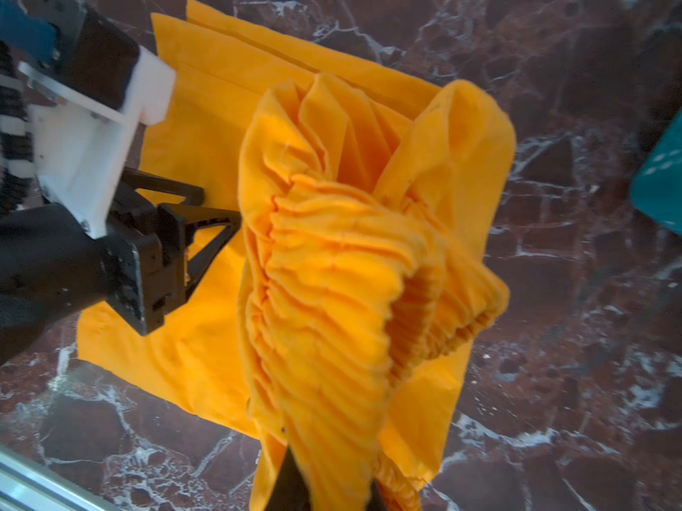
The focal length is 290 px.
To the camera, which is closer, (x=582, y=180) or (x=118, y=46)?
(x=118, y=46)

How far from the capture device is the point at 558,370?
0.270 metres

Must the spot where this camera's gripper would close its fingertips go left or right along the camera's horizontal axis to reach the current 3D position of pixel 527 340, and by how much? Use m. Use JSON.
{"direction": "right", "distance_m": 0.171}

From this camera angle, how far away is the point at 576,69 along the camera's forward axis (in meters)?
0.245

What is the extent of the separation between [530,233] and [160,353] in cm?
34.2

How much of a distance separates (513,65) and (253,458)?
40.3cm

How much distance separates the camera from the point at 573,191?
0.835ft

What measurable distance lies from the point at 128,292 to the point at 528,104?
317 millimetres

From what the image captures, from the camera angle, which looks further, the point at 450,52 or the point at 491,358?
the point at 491,358

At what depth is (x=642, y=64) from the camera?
0.245 metres

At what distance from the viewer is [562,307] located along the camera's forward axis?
26.4 cm

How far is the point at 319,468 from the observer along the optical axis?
68 millimetres

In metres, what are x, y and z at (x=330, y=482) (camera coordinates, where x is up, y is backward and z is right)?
(-0.047, -0.064, -0.003)

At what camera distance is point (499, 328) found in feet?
0.872

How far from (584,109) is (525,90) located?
4.9 centimetres

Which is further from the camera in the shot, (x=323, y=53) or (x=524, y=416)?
(x=524, y=416)

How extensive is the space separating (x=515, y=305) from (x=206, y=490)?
0.342m

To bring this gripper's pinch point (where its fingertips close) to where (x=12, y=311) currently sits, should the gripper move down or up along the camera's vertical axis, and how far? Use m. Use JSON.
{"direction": "up", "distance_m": 0.028}

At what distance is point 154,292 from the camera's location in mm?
155

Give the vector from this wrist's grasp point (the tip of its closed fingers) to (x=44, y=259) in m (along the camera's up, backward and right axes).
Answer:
(0.049, -0.033, -0.133)

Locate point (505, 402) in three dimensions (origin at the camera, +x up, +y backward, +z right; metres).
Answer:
(-0.125, -0.273, 0.149)

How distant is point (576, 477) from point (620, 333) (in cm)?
13.1

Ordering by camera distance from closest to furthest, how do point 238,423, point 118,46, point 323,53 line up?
point 118,46
point 323,53
point 238,423

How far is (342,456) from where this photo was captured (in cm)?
7.1

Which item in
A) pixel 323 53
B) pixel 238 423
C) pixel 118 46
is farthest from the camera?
pixel 238 423

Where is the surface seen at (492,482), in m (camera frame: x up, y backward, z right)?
(-0.200, -0.280, 0.141)

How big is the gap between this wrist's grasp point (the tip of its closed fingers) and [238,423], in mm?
210
